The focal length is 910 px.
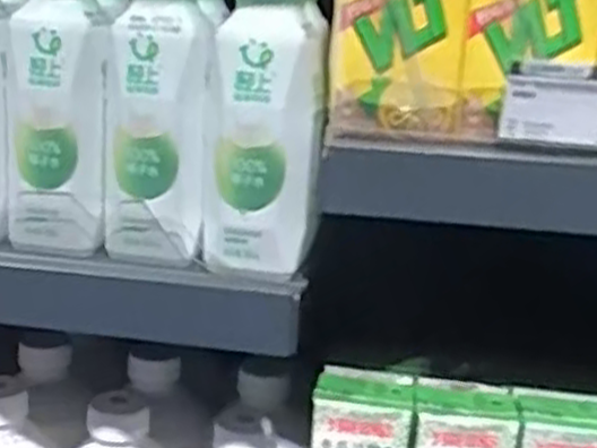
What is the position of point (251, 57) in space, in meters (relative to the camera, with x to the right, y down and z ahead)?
(-0.025, -0.087, 0.481)

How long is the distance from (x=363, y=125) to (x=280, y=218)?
6.8cm

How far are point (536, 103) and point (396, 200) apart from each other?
0.08 metres

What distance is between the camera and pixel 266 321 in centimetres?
48.1

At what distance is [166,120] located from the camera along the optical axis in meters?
0.49

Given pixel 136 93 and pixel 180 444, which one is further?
pixel 180 444

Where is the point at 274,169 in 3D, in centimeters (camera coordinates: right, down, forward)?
(-1.3, -2.9, 48.7)

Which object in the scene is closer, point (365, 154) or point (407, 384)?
point (365, 154)

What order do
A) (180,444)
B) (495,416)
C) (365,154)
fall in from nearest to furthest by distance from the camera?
(365,154), (495,416), (180,444)

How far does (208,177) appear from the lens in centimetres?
49.7

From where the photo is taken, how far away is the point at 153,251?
50.5cm

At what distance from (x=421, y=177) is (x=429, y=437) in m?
0.15

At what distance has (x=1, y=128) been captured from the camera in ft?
1.69

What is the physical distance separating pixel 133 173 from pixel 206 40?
0.08m

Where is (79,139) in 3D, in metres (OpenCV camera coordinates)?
(-0.123, -0.047, 0.503)

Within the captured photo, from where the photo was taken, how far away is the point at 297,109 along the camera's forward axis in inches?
18.91

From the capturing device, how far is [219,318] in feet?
1.57

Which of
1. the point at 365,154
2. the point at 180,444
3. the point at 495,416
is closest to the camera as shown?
the point at 365,154

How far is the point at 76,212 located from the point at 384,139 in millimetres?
175

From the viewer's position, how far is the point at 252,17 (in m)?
0.50

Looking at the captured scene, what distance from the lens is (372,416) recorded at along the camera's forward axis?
525 mm

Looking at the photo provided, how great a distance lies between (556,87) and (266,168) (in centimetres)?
15.1

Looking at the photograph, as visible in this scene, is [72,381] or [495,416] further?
[72,381]
